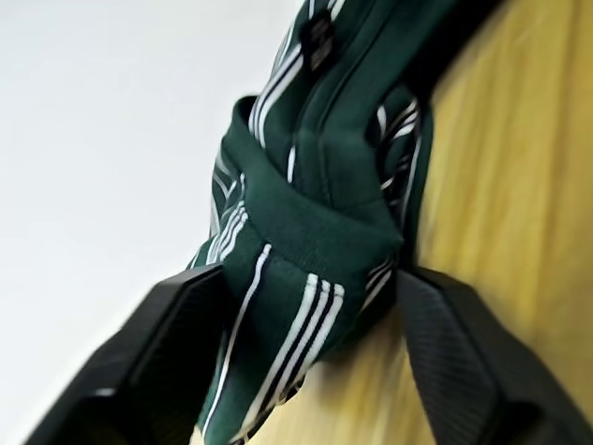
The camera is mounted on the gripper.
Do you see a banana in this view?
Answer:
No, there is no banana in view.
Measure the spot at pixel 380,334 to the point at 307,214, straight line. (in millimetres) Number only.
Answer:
54
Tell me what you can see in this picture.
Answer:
A dark green cloth with white stripes is gathered up between two black gripper fingers, with a yellowish wood-look surface and a plain white area behind it.
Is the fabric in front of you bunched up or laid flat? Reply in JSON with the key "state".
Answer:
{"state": "bunched up"}
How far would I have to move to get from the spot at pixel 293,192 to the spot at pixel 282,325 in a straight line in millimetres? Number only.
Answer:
43
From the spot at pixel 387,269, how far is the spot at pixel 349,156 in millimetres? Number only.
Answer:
44
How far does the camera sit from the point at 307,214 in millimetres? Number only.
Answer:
93
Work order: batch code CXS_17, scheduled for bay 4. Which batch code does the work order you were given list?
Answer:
The work order lists batch code CXS_17.
